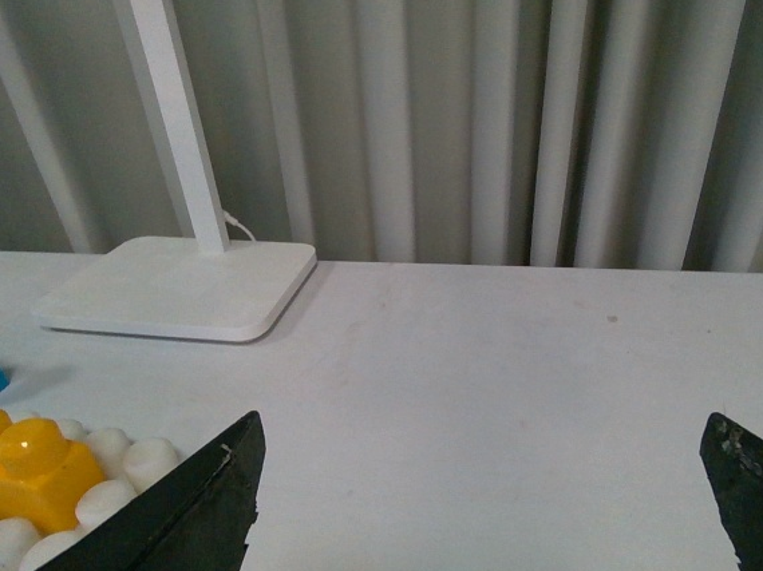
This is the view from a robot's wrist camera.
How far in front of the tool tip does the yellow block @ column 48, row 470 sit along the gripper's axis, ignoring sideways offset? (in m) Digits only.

0.110

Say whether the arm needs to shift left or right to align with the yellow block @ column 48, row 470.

left

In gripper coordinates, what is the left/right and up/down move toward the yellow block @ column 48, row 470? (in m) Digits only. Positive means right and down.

-0.197, 0.133

